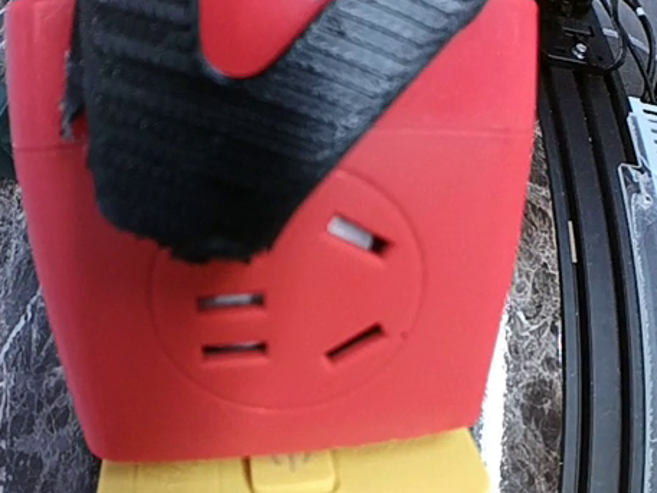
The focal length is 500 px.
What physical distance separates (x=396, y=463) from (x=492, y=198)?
0.133 feet

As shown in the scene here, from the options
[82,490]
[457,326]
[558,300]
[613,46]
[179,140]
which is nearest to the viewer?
[179,140]

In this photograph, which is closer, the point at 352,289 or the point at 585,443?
the point at 352,289

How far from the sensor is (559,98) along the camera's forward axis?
347mm

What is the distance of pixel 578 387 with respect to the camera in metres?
0.26

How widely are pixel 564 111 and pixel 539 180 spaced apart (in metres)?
0.07

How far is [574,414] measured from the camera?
0.25 meters

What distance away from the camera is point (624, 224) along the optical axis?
0.979ft

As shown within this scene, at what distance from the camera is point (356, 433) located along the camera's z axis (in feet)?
0.20

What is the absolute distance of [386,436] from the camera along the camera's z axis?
0.210ft

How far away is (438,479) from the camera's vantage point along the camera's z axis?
0.215 ft

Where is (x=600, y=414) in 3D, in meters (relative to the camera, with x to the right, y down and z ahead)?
(0.161, 0.096, 0.249)

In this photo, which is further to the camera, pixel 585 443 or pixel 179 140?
pixel 585 443

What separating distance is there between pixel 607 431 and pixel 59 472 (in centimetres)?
32.4

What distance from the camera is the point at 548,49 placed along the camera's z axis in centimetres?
36.0

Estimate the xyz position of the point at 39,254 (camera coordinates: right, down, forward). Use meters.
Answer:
(-0.031, 0.001, 0.047)

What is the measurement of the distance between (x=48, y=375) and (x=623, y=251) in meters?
0.38

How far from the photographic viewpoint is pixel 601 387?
0.26 metres

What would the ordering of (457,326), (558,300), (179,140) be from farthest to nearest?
(558,300), (457,326), (179,140)

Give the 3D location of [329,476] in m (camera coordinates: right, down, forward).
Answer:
(0.000, 0.032, 0.064)

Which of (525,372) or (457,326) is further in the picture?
(525,372)

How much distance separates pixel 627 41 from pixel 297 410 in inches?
18.16
